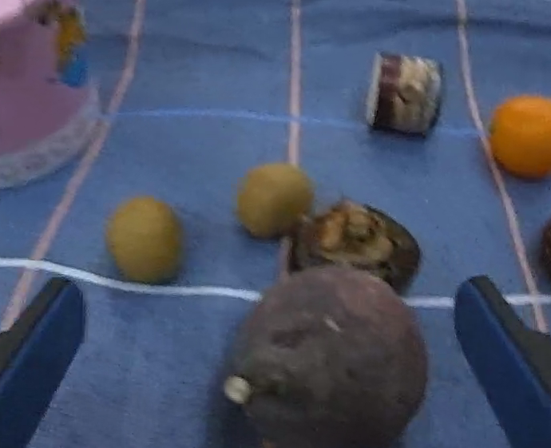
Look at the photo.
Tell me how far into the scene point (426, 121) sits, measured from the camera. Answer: Depth: 0.200 metres.
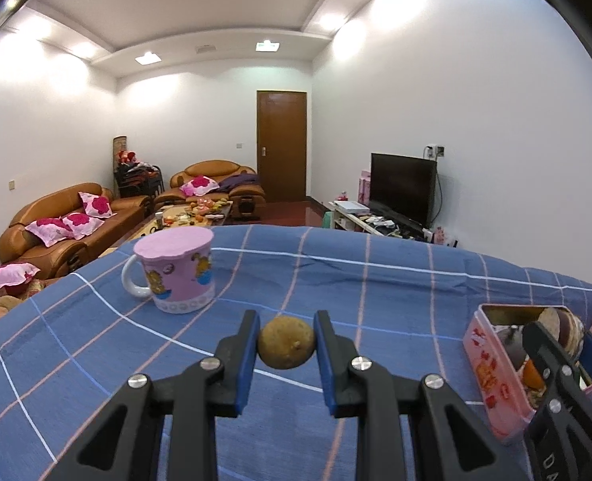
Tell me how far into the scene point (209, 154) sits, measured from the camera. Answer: Depth: 3.878 metres.
